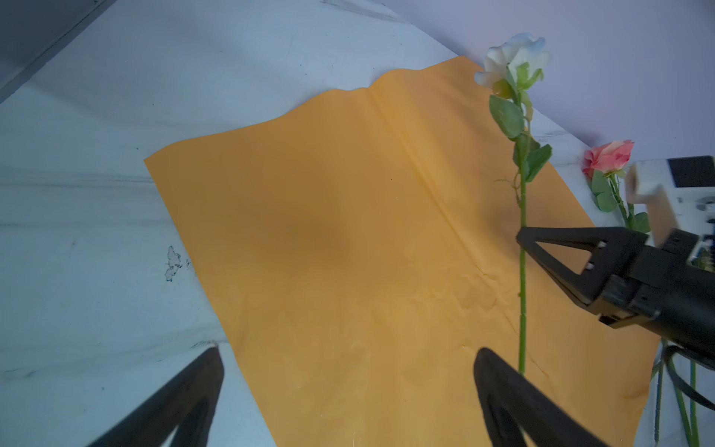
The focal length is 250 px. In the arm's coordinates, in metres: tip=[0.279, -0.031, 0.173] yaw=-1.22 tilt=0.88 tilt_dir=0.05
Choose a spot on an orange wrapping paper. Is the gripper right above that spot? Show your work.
Orange wrapping paper: pixel (343, 213)
Spot straight below the gripper: (292, 341)
Gap right in the picture ~ 0.047 m
Gap up in the picture ~ 0.121 m
Picture right, in the arm's axes = (cos(yaw), sin(yaw)) = (cos(-1.22), sin(-1.22)) = (0.344, -0.939)
Picture up, in the arm's axes = (-sin(yaw), cos(yaw)) = (0.939, 0.344)
Move = gap right * picture right + gap up * picture up = 0.047 * (0.344, -0.939) + 0.121 * (0.939, 0.344) = (0.130, -0.003) m
New position = tip + move = (0.279, -0.031) + (0.130, -0.003) = (0.409, -0.034) m
Length of the move = sqrt(0.130**2 + (-0.003)**2) = 0.130 m
Lined up (within 0.02 m)? 0.130 >= 0.02, so no
